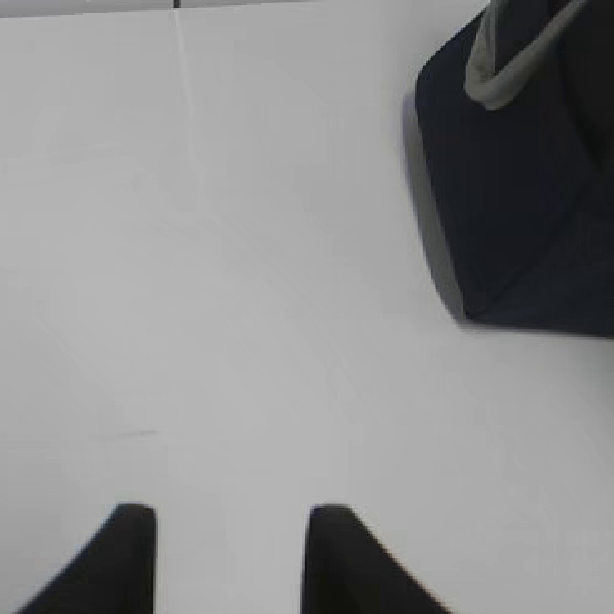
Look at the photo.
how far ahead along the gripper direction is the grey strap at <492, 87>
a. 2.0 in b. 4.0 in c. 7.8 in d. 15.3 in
d. 15.3 in
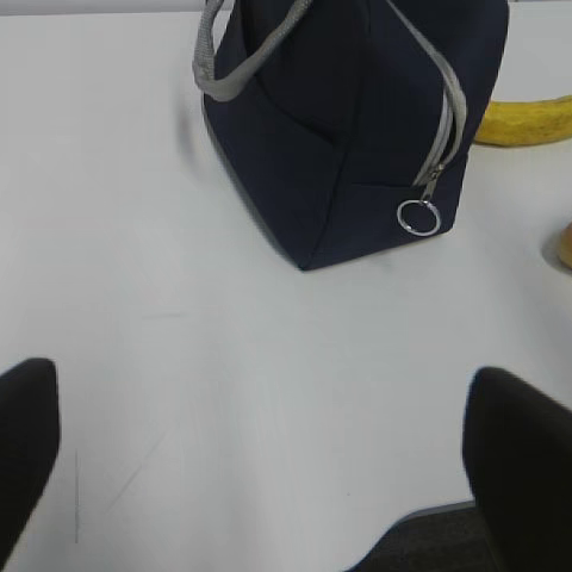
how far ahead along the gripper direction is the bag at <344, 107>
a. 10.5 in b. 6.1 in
a. 10.5 in
